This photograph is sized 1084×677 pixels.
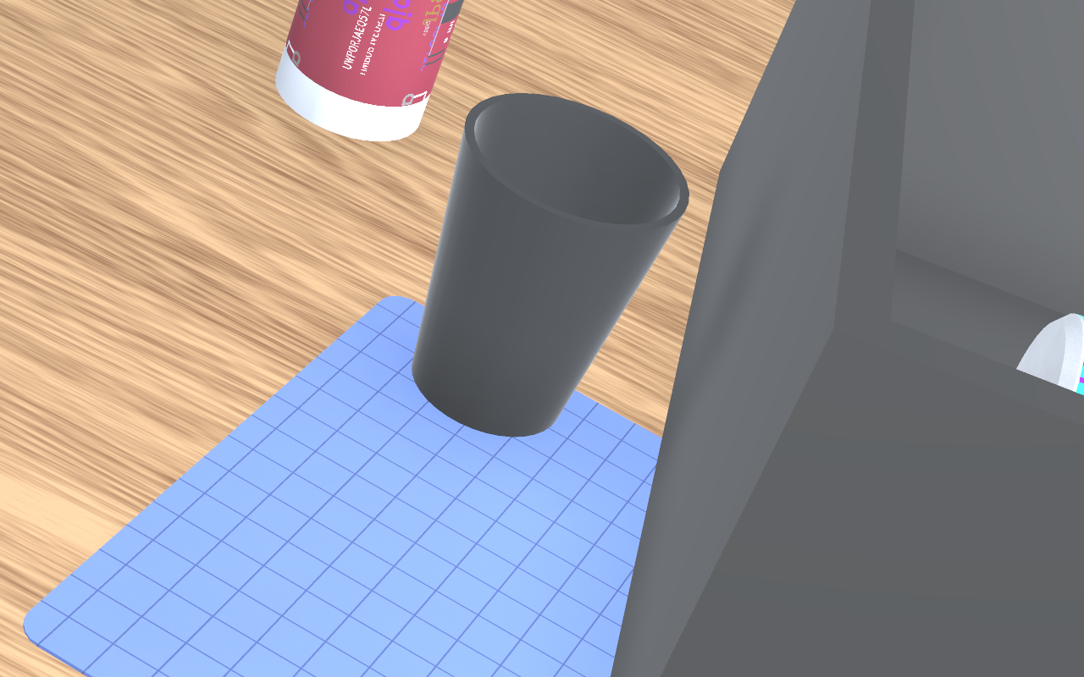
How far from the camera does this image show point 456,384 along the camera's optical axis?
2.395ft

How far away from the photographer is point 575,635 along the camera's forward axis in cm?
67.4

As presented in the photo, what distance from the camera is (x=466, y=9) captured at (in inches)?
38.04

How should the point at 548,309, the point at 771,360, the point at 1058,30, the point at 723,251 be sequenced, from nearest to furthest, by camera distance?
the point at 771,360 < the point at 548,309 < the point at 723,251 < the point at 1058,30

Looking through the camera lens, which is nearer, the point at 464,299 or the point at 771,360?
the point at 771,360

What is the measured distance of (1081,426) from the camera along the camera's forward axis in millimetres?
517

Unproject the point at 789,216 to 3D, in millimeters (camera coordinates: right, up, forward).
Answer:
(68, 34, 661)

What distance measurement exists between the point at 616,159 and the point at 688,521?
154 millimetres

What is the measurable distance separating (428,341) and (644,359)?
97 millimetres

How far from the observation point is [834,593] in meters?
0.551

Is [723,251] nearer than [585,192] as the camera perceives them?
No

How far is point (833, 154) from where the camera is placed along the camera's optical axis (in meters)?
0.620

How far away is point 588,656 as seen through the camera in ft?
2.196

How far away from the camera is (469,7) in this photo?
3.179ft

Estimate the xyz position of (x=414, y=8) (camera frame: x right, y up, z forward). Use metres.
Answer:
(-0.044, 0.114, 0.827)

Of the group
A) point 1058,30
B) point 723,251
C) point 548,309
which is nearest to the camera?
point 548,309

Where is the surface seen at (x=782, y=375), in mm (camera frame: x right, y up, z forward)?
(56, -9, 561)

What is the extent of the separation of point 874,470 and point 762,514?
1.11 inches

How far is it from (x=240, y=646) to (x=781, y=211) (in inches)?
7.74

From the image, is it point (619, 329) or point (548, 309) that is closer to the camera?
point (548, 309)

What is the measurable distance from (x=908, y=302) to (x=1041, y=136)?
78 mm

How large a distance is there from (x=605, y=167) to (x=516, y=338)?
6.8cm

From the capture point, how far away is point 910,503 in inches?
21.04
